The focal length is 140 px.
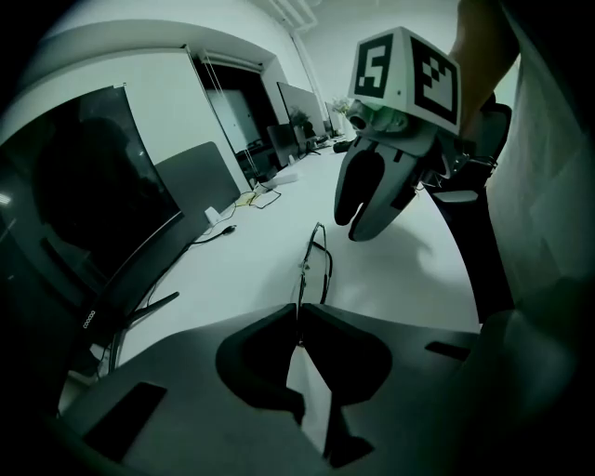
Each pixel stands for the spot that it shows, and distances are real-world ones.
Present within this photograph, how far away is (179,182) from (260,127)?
1313 mm

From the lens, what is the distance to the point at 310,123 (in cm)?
84.0

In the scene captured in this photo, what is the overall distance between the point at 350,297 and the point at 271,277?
116 millimetres

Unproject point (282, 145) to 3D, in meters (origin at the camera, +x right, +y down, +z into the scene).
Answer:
(-0.097, -0.560, 0.759)

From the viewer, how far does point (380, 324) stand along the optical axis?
0.061 meters

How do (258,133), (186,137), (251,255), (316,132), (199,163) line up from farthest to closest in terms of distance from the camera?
1. (258,133)
2. (316,132)
3. (186,137)
4. (199,163)
5. (251,255)

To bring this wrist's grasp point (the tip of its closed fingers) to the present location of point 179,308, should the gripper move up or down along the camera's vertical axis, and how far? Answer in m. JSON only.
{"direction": "down", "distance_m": 0.081}

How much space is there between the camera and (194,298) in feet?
0.697

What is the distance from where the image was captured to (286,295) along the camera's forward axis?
0.574 feet

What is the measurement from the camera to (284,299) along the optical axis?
0.171m

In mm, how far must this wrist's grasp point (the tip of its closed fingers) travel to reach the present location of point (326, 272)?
78

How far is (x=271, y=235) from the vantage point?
0.289 meters

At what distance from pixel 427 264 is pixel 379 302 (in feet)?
0.268

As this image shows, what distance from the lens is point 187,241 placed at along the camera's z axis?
1.228 feet

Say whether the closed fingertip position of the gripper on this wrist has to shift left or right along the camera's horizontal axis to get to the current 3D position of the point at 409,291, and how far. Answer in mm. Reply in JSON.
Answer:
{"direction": "right", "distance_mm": 115}

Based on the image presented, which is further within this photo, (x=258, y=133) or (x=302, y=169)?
(x=258, y=133)

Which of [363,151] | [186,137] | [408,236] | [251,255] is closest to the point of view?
[363,151]

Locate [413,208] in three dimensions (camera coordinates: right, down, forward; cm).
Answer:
(21.1, -5.3, 21.3)

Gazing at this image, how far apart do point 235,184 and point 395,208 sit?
1.861 ft

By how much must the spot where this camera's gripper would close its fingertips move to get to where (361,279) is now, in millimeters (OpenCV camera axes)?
(69, -2, 48)

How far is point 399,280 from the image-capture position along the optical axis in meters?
0.139

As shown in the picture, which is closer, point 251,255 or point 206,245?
point 251,255

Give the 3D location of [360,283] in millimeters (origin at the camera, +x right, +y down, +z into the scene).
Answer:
(74, 55, 155)

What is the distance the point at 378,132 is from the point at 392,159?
3.6cm

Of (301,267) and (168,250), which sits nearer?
(301,267)

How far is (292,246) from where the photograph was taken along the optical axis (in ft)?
0.794

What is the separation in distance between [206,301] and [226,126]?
130.7cm
